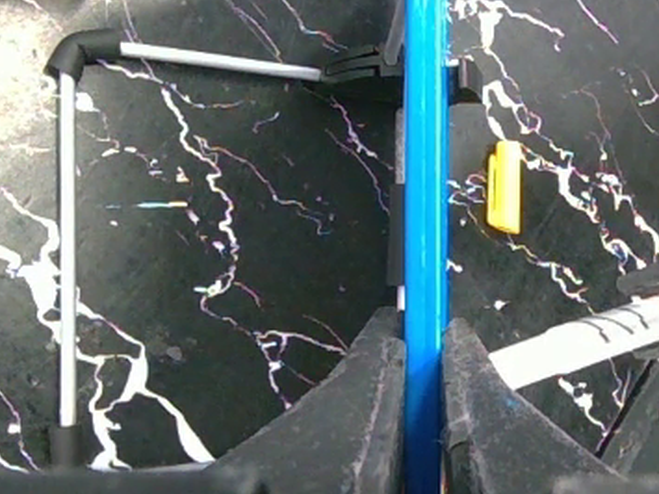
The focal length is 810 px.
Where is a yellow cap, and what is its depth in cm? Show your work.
Pixel: (505, 153)
Endpoints: (503, 142), (503, 231)
Apparent size = 231 - 142 = 89 px
True size ≈ 4.2 cm
Distance from the camera = focal length * true size / apparent size = 810 * 4.2 / 89 = 38.2 cm
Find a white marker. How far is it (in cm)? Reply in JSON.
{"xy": [578, 344], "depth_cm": 17.1}
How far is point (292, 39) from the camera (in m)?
0.322
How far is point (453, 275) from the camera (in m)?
0.361
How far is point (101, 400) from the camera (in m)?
0.277
